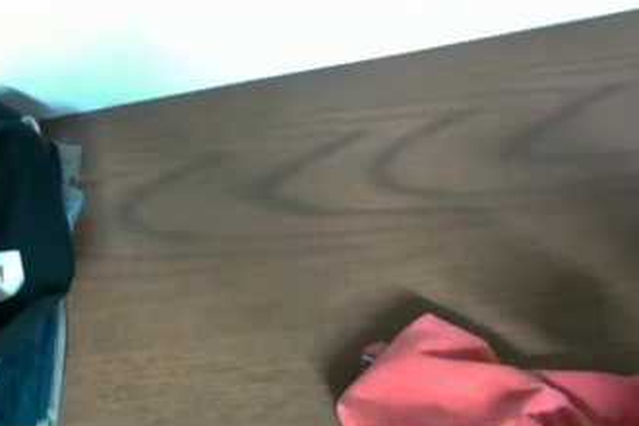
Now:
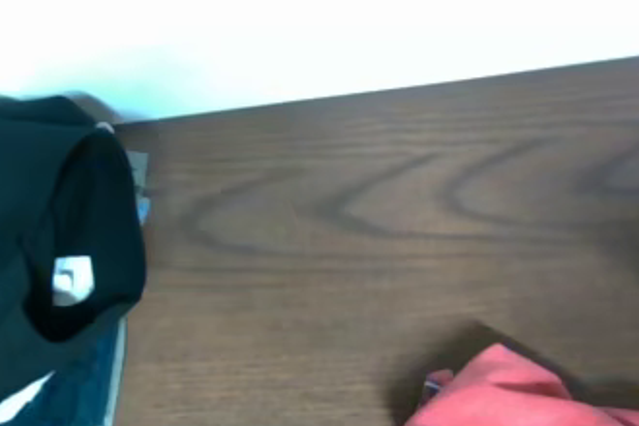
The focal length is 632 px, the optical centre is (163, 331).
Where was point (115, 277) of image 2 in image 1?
[44, 270]
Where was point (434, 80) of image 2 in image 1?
[360, 57]
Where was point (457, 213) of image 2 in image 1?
[388, 188]
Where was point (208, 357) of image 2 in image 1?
[149, 344]
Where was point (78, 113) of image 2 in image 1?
[1, 108]
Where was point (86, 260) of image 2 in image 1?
[15, 254]
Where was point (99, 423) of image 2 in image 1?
[43, 416]
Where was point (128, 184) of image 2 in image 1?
[56, 177]
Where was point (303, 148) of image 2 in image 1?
[234, 131]
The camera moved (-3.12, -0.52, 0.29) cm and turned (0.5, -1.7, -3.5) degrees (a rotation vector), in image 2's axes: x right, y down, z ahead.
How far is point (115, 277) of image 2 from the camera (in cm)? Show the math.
In image 1: (44, 270)
Lens distortion: small
Corrected for the turn = (44, 270) rotated by (-0.5, 1.7, 3.5) degrees = (67, 269)
Disparity in x = 67 − 115 = -48 px
Pixels from centre = 67 − 163 = -96 px
Depth = (focal length × move right − pixels from centre × move ahead) ÷ disparity = (632 × (-3.12) − (-96) × 0.29) ÷ (-48) = (-1971.84 − (-27.84)) ÷ (-48) = -1944 ÷ (-48) = 40.5 cm
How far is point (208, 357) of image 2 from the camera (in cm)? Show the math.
In image 1: (149, 344)
Lens distortion: small
Corrected for the turn = (149, 344) rotated by (-0.5, 1.7, 3.5) degrees = (167, 349)
Disparity in x = 167 − 208 = -41 px
Pixels from centre = 167 − 163 = 4 px
Depth = (focal length × move right − pixels from centre × move ahead) ÷ disparity = (632 × (-3.12) − 4 × 0.29) ÷ (-41) = (-1971.84 − 1.16) ÷ (-41) = -1973 ÷ (-41) = 48.1 cm
